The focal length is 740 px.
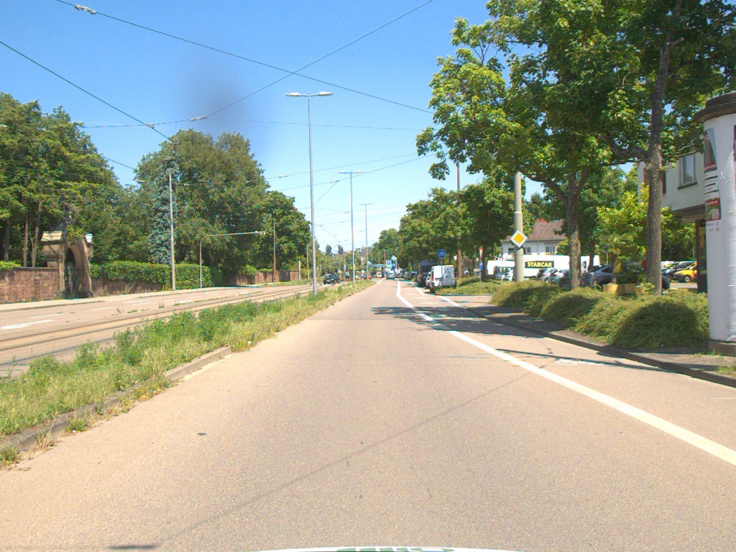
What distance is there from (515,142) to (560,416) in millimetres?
17286

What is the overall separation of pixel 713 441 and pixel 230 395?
18.0 feet

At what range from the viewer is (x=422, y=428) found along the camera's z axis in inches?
290

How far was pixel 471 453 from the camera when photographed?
6343mm

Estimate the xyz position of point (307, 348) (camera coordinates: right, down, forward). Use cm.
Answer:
(-119, 137, 1472)

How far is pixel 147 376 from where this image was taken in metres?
9.81

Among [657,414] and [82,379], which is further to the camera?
[82,379]

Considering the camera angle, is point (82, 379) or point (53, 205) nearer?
point (82, 379)

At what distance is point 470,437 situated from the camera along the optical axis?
23.0ft

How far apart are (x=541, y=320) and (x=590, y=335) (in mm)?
4355

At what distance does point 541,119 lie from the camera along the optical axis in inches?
835

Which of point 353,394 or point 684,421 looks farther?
point 353,394

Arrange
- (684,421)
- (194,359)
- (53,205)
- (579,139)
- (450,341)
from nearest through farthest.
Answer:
(684,421), (194,359), (450,341), (579,139), (53,205)

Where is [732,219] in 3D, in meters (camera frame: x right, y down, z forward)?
(5.89, -0.87, 12.11)

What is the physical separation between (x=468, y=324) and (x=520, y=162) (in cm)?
582

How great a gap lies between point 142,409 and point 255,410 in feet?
4.31

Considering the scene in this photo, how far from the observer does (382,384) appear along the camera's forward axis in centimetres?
1025

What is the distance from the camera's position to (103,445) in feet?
21.8

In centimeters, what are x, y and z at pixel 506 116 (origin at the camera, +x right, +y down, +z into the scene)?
(486, -534, 2609)

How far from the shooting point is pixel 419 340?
16524 millimetres

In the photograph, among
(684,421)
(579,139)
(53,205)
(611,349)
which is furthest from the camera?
(53,205)

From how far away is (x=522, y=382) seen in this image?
410 inches

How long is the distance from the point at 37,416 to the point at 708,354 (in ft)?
33.0
